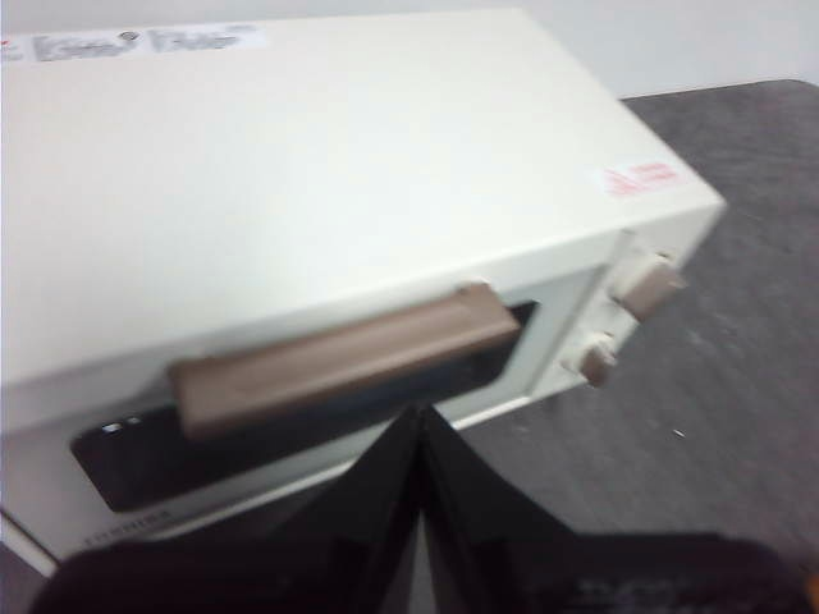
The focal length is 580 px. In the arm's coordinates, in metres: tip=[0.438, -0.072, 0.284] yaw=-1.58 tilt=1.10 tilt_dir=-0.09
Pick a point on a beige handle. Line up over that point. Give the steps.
Beige handle: at (225, 393)
Going straight down, the gripper lands at: (393, 551)
Gap right in the picture ~ -0.060 m
Gap up in the picture ~ 0.054 m
Picture right, in the arm's axes = (cos(yaw), sin(yaw)) = (cos(-1.58), sin(-1.58)) = (-0.009, -1.000)
Picture up, in the arm's axes = (-sin(yaw), cos(yaw)) = (1.000, -0.009)
Move = gap right * picture right + gap up * picture up = -0.060 * (-0.009, -1.000) + 0.054 * (1.000, -0.009) = (0.055, 0.060) m
New position = tip + move = (0.438, -0.072) + (0.055, 0.060) = (0.493, -0.012) m
Length of the move = sqrt(0.055**2 + 0.060**2) = 0.081 m
Lined up to begin with (within 0.02 m)? 0.081 >= 0.02, so no
